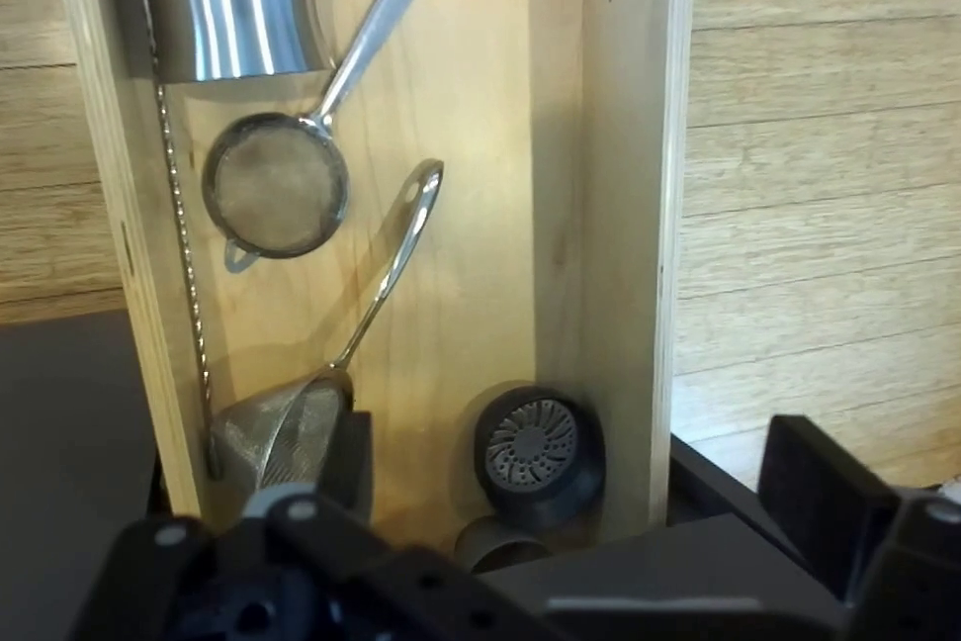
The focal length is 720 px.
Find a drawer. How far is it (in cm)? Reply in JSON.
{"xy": [517, 88], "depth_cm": 41.1}
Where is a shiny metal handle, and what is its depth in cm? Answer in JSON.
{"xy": [416, 199], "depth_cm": 41.4}
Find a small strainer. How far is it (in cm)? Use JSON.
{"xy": [276, 429], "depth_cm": 39.4}
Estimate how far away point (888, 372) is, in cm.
129.5
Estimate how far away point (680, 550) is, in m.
0.38
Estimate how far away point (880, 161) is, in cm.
113.2
